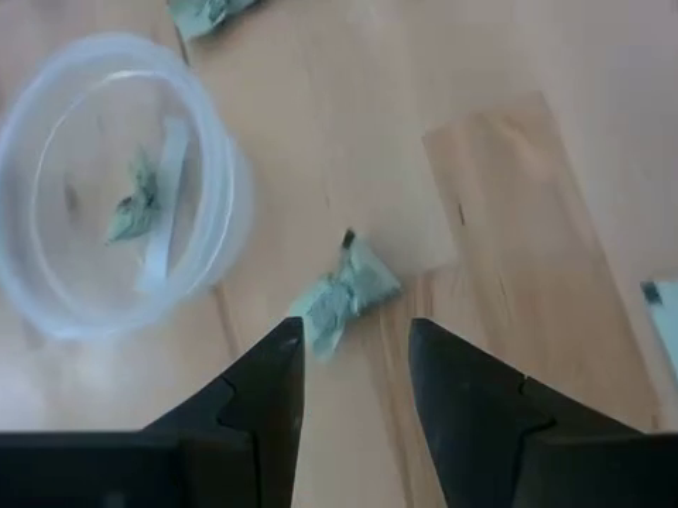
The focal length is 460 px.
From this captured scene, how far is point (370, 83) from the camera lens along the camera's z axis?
0.585 ft

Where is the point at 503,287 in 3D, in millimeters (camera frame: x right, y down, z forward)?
(56, 11, 159)

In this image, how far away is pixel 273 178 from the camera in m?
0.19

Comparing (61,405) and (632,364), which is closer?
(632,364)

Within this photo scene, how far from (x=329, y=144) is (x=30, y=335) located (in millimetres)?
183

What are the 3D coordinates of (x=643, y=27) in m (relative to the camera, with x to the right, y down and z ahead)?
(0.098, -0.073, 0.151)

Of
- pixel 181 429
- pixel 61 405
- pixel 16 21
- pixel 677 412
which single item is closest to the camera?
pixel 181 429

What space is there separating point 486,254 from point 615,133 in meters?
0.06

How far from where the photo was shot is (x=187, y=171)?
201 mm

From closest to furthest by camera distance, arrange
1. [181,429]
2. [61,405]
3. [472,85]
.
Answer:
[181,429] → [472,85] → [61,405]

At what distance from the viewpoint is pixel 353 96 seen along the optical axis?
7.09 inches

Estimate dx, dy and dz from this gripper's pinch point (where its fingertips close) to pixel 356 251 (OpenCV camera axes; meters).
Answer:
(0.002, -0.021, 0.066)

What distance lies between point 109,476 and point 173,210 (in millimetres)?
178

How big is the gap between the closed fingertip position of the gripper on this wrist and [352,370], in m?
0.07

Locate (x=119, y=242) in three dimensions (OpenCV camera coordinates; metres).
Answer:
(-0.103, -0.006, 0.209)

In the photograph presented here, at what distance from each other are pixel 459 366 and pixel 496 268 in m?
0.09

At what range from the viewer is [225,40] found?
0.656ft

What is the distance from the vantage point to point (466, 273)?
163mm

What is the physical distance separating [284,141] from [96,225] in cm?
10.5

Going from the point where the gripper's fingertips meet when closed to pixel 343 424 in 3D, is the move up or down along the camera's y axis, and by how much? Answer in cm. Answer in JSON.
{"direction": "down", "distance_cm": 4.5}

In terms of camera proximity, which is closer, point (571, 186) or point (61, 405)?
point (571, 186)

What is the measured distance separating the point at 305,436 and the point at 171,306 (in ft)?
0.25

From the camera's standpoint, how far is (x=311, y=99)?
186 millimetres

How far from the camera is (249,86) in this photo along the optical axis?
0.20 meters

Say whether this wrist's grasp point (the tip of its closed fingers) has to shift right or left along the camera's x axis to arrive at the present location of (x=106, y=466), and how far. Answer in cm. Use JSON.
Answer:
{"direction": "left", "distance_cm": 2.2}

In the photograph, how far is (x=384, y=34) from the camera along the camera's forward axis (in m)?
0.18

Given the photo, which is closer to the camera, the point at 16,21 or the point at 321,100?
the point at 321,100
